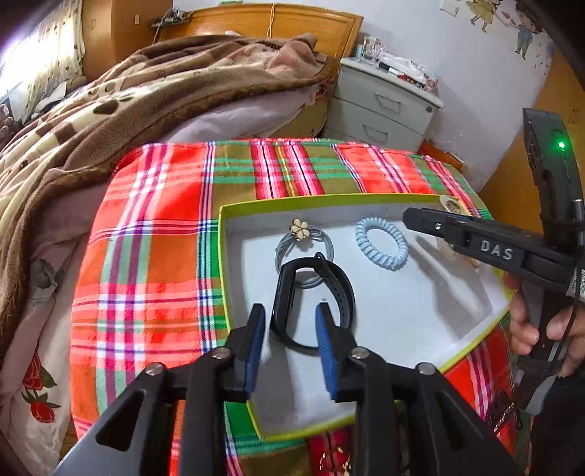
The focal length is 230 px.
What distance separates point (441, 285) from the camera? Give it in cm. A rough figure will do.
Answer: 18
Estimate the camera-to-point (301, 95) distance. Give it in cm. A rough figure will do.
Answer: 53
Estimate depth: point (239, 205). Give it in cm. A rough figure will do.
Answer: 16
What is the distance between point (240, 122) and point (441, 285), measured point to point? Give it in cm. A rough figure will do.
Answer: 44
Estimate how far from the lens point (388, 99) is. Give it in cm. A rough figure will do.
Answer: 61
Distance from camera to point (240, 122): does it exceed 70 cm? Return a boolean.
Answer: False
